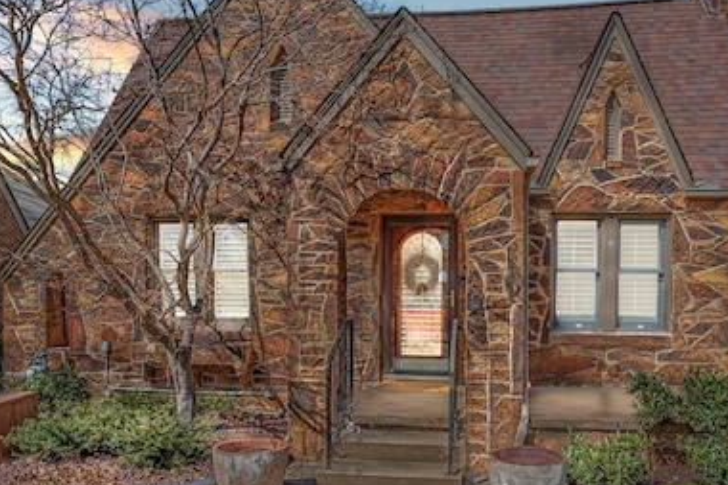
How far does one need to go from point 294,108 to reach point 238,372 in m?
4.19

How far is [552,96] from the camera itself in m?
11.2

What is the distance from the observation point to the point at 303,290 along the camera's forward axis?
7781mm

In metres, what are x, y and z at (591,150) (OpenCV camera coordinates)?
(3.50, -1.42, 9.90)

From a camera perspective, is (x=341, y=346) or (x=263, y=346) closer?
(x=341, y=346)

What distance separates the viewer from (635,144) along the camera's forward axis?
9774 mm

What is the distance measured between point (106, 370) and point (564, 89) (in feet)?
29.6

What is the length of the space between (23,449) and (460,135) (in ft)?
20.7

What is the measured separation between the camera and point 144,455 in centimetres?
740

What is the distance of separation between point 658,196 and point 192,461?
7.48m

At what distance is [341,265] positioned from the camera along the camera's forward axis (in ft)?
26.1

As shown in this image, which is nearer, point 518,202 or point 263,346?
point 518,202

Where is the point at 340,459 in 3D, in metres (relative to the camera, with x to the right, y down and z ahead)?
(-0.26, 2.42, 7.29)

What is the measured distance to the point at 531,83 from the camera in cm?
1154

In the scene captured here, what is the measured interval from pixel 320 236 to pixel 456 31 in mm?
7182

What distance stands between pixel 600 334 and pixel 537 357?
105cm

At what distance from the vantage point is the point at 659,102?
10.0 m

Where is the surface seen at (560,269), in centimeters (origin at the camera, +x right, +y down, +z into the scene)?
(311, 42, 1015)

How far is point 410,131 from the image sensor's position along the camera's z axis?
7438mm

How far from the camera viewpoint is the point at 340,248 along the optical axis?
25.6ft
